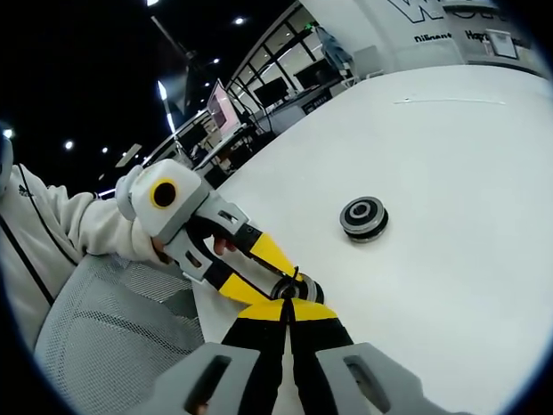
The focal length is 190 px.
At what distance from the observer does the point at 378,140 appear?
0.858 feet

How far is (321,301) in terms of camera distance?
0.126 m

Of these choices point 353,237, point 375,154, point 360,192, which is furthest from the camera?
point 375,154

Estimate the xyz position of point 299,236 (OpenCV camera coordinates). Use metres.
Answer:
(0.026, 0.033, 0.210)

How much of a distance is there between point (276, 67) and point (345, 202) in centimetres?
469.9

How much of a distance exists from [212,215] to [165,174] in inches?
2.42

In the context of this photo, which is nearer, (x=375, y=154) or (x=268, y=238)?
(x=268, y=238)

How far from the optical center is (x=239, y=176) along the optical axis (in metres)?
0.578

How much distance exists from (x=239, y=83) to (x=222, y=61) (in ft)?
4.084

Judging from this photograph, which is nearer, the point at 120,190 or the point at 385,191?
the point at 120,190

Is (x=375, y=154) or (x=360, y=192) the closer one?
(x=360, y=192)

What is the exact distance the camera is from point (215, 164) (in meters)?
3.966

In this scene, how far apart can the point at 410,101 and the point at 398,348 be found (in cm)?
46.0

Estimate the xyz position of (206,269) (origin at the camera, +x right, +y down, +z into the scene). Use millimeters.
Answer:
(-60, 52, 147)

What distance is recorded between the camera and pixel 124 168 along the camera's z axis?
4163 millimetres

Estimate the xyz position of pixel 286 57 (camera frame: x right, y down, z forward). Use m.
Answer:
(0.183, -3.283, 3.170)

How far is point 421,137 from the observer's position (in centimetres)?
19.8

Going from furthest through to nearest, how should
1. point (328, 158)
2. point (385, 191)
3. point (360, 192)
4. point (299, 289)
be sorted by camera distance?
1. point (328, 158)
2. point (360, 192)
3. point (385, 191)
4. point (299, 289)

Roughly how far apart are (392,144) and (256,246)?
238 mm

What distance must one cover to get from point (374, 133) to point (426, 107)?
0.145 metres

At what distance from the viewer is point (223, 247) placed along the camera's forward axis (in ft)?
0.693

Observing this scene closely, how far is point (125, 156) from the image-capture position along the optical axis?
362.4 centimetres

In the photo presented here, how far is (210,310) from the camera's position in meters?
0.198
